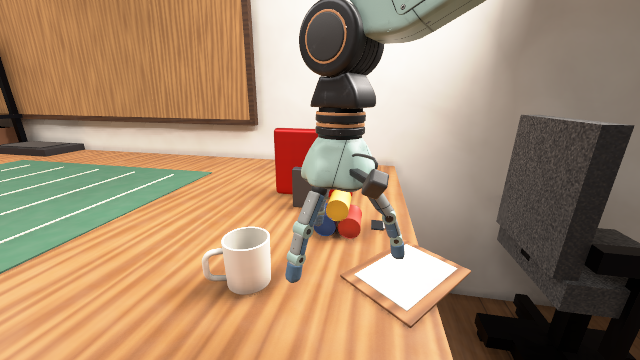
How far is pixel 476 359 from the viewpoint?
3.767 feet

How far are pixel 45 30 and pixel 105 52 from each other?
0.385 meters

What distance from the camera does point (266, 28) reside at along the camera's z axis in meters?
1.296

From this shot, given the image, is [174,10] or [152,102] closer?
[174,10]

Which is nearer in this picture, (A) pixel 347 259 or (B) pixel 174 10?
(A) pixel 347 259

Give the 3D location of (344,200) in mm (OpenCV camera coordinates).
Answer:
(61, 51, 660)

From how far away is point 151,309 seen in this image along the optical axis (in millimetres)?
446

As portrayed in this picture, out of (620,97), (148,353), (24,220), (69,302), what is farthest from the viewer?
(620,97)

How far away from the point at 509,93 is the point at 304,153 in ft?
3.250

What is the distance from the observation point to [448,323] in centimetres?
132.9

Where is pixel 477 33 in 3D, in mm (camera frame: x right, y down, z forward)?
(679, -632, 1141)

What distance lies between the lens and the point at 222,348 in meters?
0.378

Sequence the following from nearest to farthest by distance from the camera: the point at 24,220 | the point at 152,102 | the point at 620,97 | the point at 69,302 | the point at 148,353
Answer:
the point at 148,353 < the point at 69,302 < the point at 24,220 < the point at 620,97 < the point at 152,102

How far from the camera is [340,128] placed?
294mm

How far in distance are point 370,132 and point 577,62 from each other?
2.919ft

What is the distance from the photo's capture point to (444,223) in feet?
4.651

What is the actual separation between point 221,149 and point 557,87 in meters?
1.662

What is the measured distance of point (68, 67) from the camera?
4.993 ft

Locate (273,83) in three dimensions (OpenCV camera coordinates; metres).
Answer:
(-0.240, -0.499, 1.369)

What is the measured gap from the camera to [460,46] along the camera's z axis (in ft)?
3.829

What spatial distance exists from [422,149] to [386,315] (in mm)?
1047

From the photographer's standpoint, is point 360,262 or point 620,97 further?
point 620,97

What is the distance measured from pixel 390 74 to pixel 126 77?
1.428 meters
